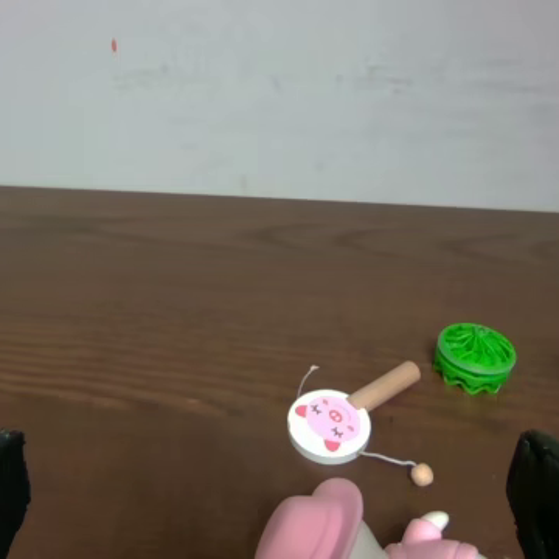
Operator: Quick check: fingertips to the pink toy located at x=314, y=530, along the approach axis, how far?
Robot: 6.6 cm forward.
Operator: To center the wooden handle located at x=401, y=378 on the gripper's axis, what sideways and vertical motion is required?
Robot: To line the gripper up with the wooden handle located at x=401, y=378 in its own frame, it should move 9.2 cm right and 13.4 cm down.
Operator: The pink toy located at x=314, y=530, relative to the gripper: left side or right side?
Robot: Right, that's it.
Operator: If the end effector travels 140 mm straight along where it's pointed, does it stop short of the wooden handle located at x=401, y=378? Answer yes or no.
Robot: yes
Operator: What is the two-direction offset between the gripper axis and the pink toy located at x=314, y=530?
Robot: In the gripper frame, pointing the fingers straight at the pink toy located at x=314, y=530 calls for a shift of 2.1 cm right and 10.6 cm down.
